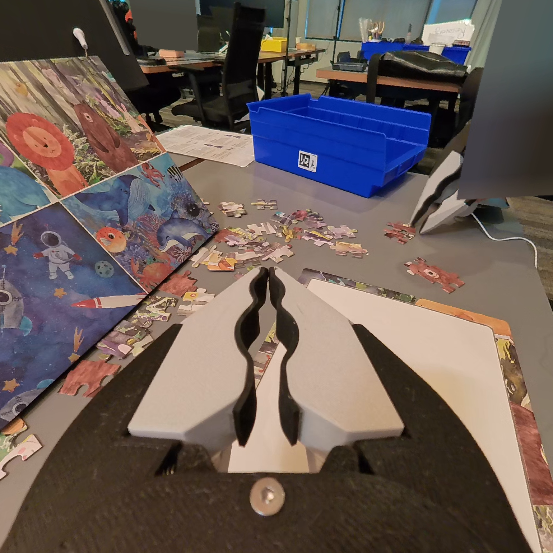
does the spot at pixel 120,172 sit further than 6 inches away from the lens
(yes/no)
yes
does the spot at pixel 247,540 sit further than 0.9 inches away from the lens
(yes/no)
yes
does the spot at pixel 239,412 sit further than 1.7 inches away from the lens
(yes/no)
yes
